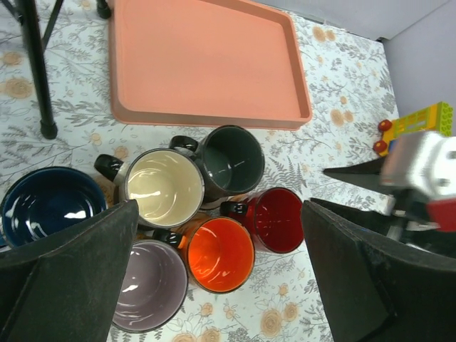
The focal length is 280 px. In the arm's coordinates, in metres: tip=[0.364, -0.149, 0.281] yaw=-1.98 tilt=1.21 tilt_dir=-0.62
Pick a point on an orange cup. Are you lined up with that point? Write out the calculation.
Orange cup: at (217, 251)
Where the gripper would land, going straight down: (127, 233)
Offset right in the image ≈ 0.126 m
Offset up in the image ≈ -0.021 m
Image right, in the arm's axes = (cos(yaw), sin(yaw)) = (cos(-1.98), sin(-1.98)) = (-0.398, -0.917)
Image up, in the arm's axes = (-sin(yaw), cos(yaw)) = (0.917, -0.398)
Move = offset right × image right + offset up × image up = 0.126 × (-0.398, -0.917) + (-0.021) × (0.917, -0.398) = (-0.069, -0.107) m
Goal = tip + move = (0.364, -0.149) + (-0.069, -0.107) = (0.295, -0.256) m
Length of the move = √((-0.069)² + (-0.107)²) = 0.127 m
Lined up (within 0.02 m)? 0.127 ≥ 0.02, so no
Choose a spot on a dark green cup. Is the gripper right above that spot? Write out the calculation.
Dark green cup: at (229, 157)
Where the gripper would land, going straight down: (127, 233)
Offset right in the image ≈ 0.132 m
Offset up in the image ≈ 0.118 m
Image right, in the arm's axes = (cos(yaw), sin(yaw)) = (cos(-1.98), sin(-1.98)) = (-0.398, -0.917)
Image up, in the arm's axes = (-sin(yaw), cos(yaw)) = (0.917, -0.398)
Move = offset right × image right + offset up × image up = 0.132 × (-0.398, -0.917) + 0.118 × (0.917, -0.398) = (0.056, -0.168) m
Goal = tip + move = (0.364, -0.149) + (0.056, -0.168) = (0.420, -0.317) m
Length of the move = √(0.056² + (-0.168)²) = 0.177 m
Lined up (within 0.02 m)? 0.177 ≥ 0.02, so no
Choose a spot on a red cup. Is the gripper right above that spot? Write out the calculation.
Red cup: at (269, 213)
Where the gripper would land, going straight down: (127, 233)
Offset right in the image ≈ 0.193 m
Offset up in the image ≈ 0.035 m
Image right, in the arm's axes = (cos(yaw), sin(yaw)) = (cos(-1.98), sin(-1.98)) = (-0.398, -0.917)
Image up, in the arm's axes = (-sin(yaw), cos(yaw)) = (0.917, -0.398)
Move = offset right × image right + offset up × image up = 0.193 × (-0.398, -0.917) + 0.035 × (0.917, -0.398) = (-0.045, -0.191) m
Goal = tip + move = (0.364, -0.149) + (-0.045, -0.191) = (0.319, -0.340) m
Length of the move = √((-0.045)² + (-0.191)²) = 0.196 m
Lined up (within 0.02 m)? 0.196 ≥ 0.02, so no
